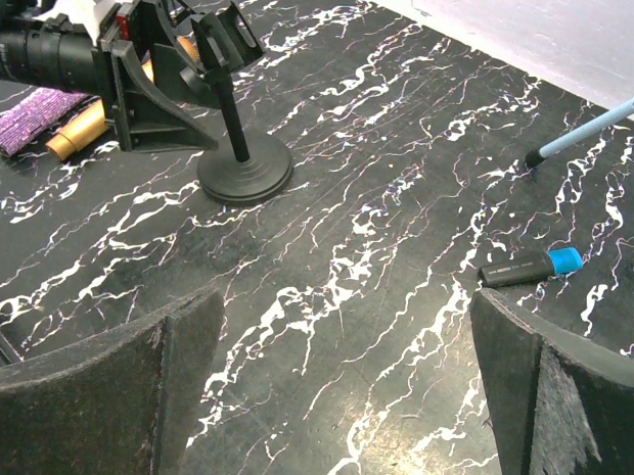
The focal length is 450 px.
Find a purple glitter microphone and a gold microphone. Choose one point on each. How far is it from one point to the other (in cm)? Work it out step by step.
Purple glitter microphone: at (49, 102), depth ~ 55.9 cm
Gold microphone: at (85, 128), depth ~ 53.6 cm
Offset in the image plane ~ 7.2 cm
Depth offset = 55.9 - 53.6 = 2.3 cm
Total distance = sqrt(offset in the image plane**2 + depth offset**2) = sqrt(7.2**2 + 2.3**2) = 7.6 cm
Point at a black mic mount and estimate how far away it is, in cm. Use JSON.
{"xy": [1, 45], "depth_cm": 31.7}
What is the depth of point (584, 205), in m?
0.518
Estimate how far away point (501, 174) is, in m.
0.544
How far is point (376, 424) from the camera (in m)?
0.377
